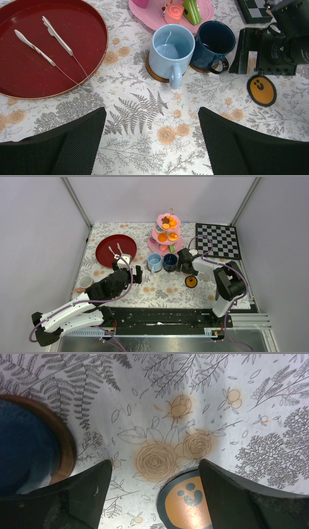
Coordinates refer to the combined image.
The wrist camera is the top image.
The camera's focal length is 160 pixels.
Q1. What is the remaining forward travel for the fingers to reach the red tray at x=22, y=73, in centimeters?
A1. 18 centimeters.

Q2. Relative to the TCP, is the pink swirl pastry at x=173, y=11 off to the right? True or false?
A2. True.

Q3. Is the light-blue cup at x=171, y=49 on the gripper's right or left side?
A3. Right.

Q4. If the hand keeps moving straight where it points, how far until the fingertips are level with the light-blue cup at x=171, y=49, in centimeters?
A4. 26 centimeters.

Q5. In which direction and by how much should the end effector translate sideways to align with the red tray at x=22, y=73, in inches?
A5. 12 inches left.

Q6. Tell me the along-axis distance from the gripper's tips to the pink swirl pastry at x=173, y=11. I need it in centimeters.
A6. 36 centimeters.

